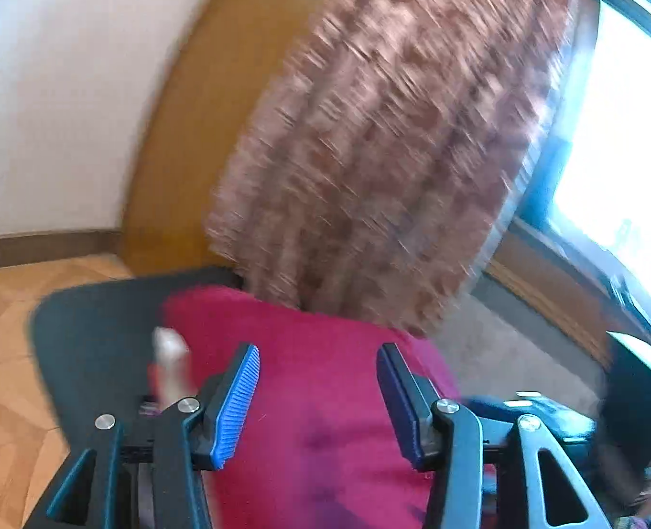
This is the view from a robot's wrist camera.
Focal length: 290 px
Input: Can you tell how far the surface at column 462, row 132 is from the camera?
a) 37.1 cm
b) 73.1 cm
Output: a) 37.1 cm
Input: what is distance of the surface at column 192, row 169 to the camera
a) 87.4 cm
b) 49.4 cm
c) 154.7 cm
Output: a) 87.4 cm
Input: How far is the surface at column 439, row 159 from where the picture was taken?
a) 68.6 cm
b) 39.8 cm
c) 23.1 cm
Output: b) 39.8 cm
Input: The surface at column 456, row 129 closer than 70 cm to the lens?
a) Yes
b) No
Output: a) Yes
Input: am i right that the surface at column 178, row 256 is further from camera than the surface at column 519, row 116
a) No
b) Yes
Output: b) Yes
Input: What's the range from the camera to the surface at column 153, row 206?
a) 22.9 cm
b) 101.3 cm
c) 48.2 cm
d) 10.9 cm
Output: b) 101.3 cm
